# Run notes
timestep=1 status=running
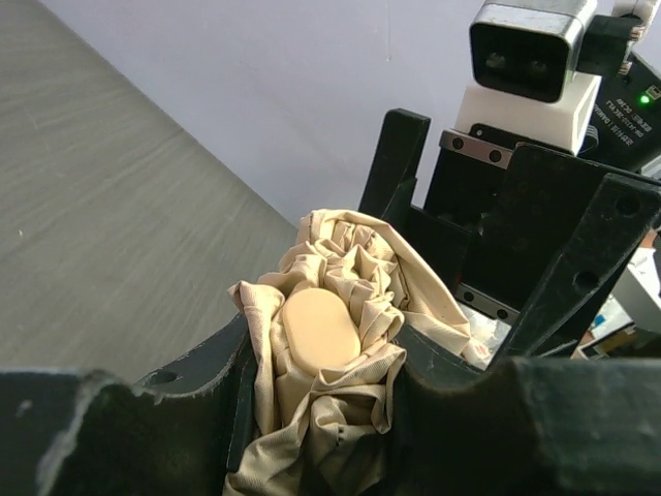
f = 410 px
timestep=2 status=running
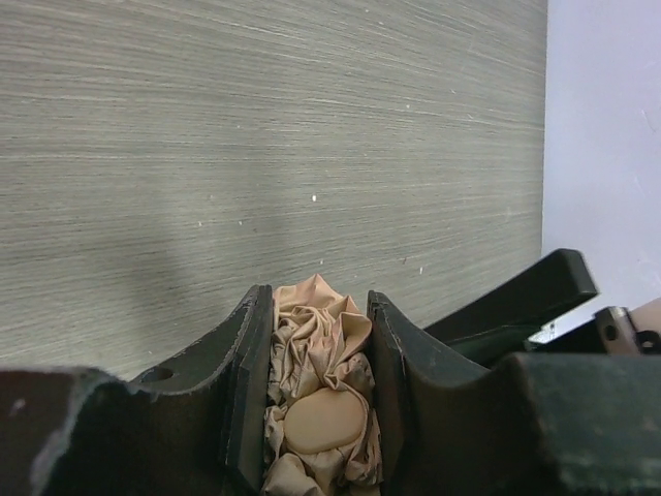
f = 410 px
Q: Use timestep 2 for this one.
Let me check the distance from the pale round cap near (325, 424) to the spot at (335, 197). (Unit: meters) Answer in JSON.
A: {"value_m": 0.311}
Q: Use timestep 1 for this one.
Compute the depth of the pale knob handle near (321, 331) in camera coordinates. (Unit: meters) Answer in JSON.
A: {"value_m": 0.096}
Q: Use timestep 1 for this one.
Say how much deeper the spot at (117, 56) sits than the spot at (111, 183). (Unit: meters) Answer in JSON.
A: {"value_m": 0.198}
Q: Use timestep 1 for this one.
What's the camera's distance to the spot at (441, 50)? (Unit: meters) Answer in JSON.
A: {"value_m": 0.624}
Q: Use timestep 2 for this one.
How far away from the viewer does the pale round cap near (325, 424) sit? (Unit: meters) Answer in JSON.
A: {"value_m": 0.107}
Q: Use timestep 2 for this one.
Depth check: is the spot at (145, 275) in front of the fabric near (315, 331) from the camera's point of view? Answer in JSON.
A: {"value": false}
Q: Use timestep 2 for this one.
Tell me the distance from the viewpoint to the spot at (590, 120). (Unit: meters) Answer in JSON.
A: {"value_m": 0.681}
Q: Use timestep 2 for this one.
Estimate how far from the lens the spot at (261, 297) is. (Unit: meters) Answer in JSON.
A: {"value_m": 0.133}
